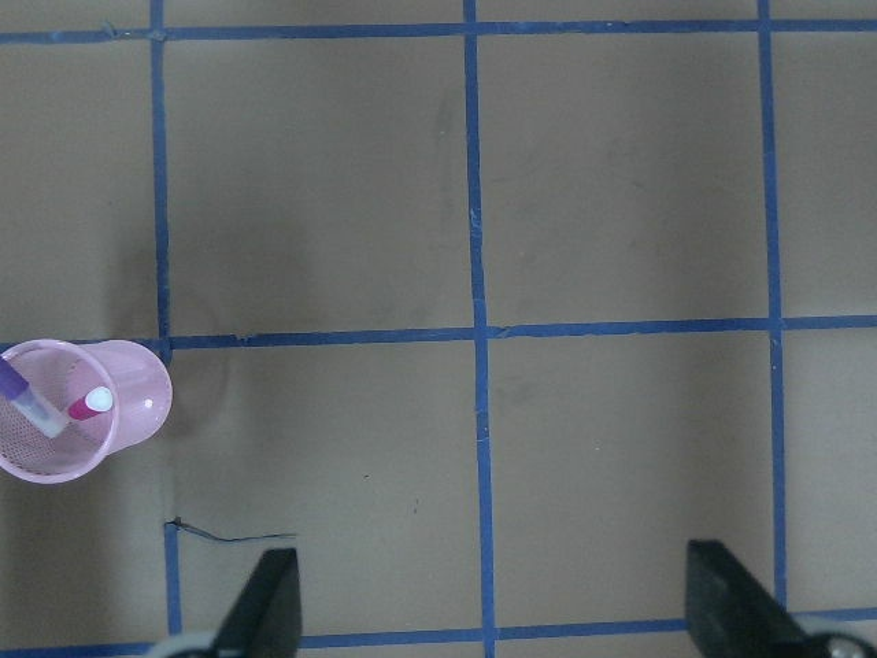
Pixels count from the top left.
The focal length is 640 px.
the pink pen approach depth from the jaw tips = 0.207 m
the pink pen horizontal side vs hand = left
